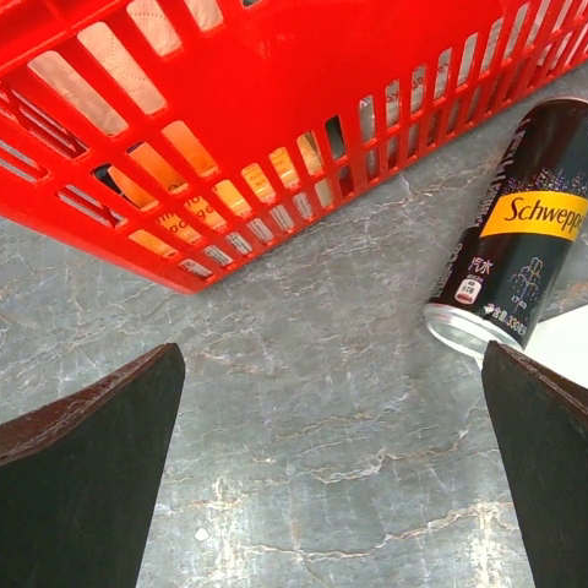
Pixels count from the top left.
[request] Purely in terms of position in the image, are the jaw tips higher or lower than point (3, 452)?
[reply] The jaw tips are higher in the image.
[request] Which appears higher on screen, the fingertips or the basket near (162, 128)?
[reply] The basket near (162, 128) is higher in the photo.
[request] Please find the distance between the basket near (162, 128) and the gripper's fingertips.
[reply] I estimate 106 millimetres.
